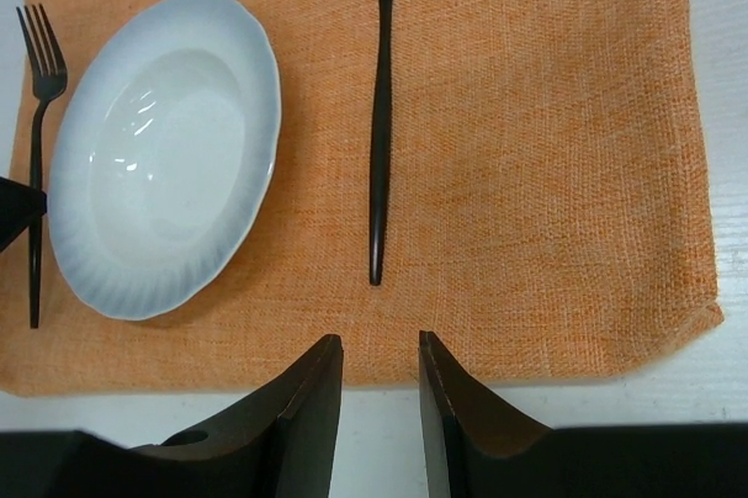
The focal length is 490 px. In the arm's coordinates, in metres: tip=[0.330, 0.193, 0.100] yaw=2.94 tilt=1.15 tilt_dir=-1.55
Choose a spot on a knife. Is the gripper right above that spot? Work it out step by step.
Knife: pixel (382, 142)
Spot straight below the gripper: (454, 357)
Offset right in the picture ~ -0.028 m
Offset up in the picture ~ 0.101 m
Picture right, in the arm's axes = (cos(yaw), sin(yaw)) = (cos(2.94), sin(2.94)) = (-0.980, 0.200)
Picture up, in the arm's axes = (-sin(yaw), cos(yaw)) = (-0.200, -0.980)
Move = offset right * picture right + offset up * picture up = -0.028 * (-0.980, 0.200) + 0.101 * (-0.200, -0.980) = (0.007, -0.105) m
New position = tip + move = (0.330, 0.193) + (0.007, -0.105) = (0.337, 0.088) m
Length of the move = sqrt(0.007**2 + (-0.105)**2) = 0.105 m
Lined up (within 0.02 m)? 0.105 >= 0.02, so no
